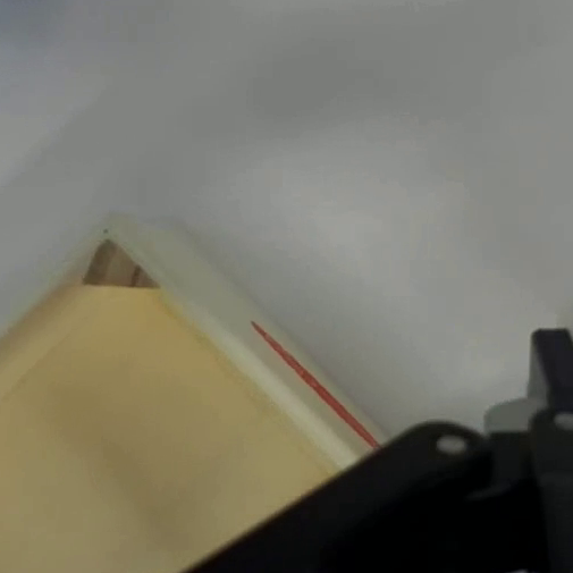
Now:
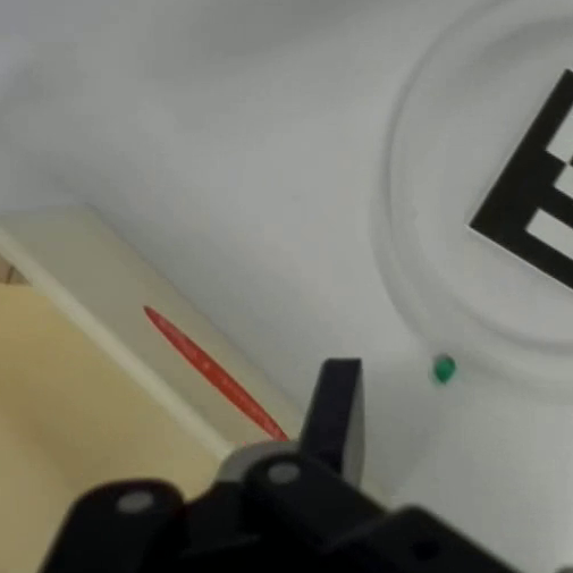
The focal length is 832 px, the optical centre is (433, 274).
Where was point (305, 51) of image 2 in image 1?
[404, 65]
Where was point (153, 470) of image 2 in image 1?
[236, 505]
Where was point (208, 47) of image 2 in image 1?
[306, 60]
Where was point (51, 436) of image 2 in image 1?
[127, 470]
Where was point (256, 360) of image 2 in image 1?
[347, 385]
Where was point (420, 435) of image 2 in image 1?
hidden
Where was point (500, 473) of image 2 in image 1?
out of view
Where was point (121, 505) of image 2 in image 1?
on the gripper
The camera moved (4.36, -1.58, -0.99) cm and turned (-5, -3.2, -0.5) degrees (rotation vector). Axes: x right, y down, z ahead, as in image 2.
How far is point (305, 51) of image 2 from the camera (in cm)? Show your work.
In image 1: (404, 65)
Lens distortion: small
With the camera's turn undone = (404, 65) rotated by (5, 3.2, 0.5) degrees = (453, -14)
Shift in x = 453 - 305 = 148 px
Pixels from centre = 453 - 433 = 20 px
Depth = (focal length × move right - pixels from centre × move ahead) / shift = (832 × 4.36 - 20 × (-0.99)) / 148 = (3627.52 - (-19.8)) / 148 = 3647.32 / 148 = 24.6 cm
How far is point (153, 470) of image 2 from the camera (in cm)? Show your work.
In image 1: (236, 505)
Lens distortion: small
With the camera's turn undone = (236, 505) rotated by (5, 3.2, 0.5) degrees = (286, 425)
Shift in x = 286 - 153 = 133 px
Pixels from centre = 286 - 433 = -147 px
Depth = (focal length × move right - pixels from centre × move ahead) / shift = (832 × 4.36 - (-147) × (-0.99)) / 133 = (3627.52 - 145.53) / 133 = 3481.99 / 133 = 26.2 cm
